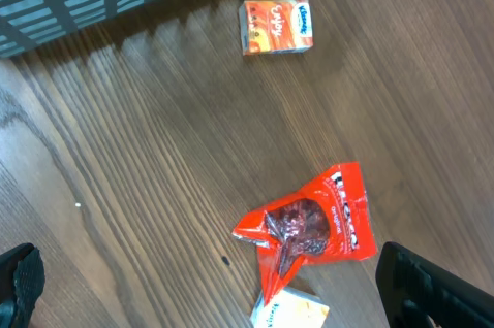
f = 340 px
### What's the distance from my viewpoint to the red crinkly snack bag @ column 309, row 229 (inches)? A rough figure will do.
13 inches from the camera.

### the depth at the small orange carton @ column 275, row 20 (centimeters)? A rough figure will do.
35 centimeters or so.

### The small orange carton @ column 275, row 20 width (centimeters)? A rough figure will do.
Just about 5 centimeters.

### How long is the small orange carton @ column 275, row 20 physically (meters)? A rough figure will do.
That's around 0.08 meters.

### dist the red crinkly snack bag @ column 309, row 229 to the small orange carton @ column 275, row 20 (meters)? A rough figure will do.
I get 0.22 meters.

